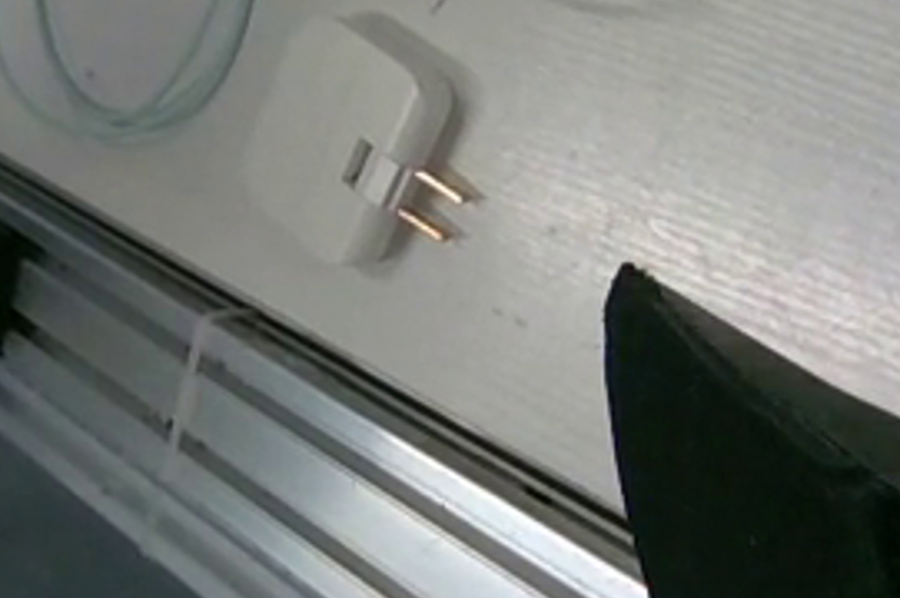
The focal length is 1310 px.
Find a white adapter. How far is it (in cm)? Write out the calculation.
Pixel: (363, 101)
Opposite edges: (335, 22), (366, 263)
Apparent size = √((366 - 335)² + (263 - 22)²) = 243 px
True size ≈ 7.0 cm
Distance = focal length × true size / apparent size = 1310 × 7.0 / 243 = 37.7 cm
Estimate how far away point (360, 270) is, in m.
0.39
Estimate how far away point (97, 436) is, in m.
0.48
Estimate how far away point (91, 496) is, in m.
0.48
